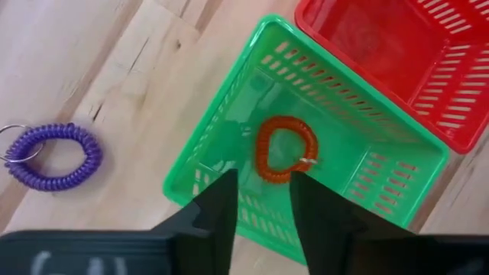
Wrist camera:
- Sideways, where's the purple coiled spring keychain located at column 34, row 137 compared to the fingertips? No need to be exact.
- Left by 14 centimetres.
- what is distance of the orange keychain located at column 291, row 123 to the camera
No need to be exact.
- About 19 centimetres.
- gripper pushed 14 centimetres where it points... still short of the green basket located at column 383, row 156?
- No.
- Is the green basket located at column 383, row 156 on the gripper's line, within 5 centimetres?
- No.
- In this picture, the orange keychain located at column 291, row 123 is left of the gripper or right?
- Right.
- If the gripper were to line up with the red basket located at column 411, row 43, would it shift left or right?
- Right.
- fingertips to the purple coiled spring keychain located at column 34, row 137, forward component along the approach axis only? No need to be exact.
- About 5 centimetres.
- I'm the arm. In my wrist camera, how far is the red basket located at column 411, row 43 above or below where I'm pointing? No need to be exact.
- Up by 6 centimetres.
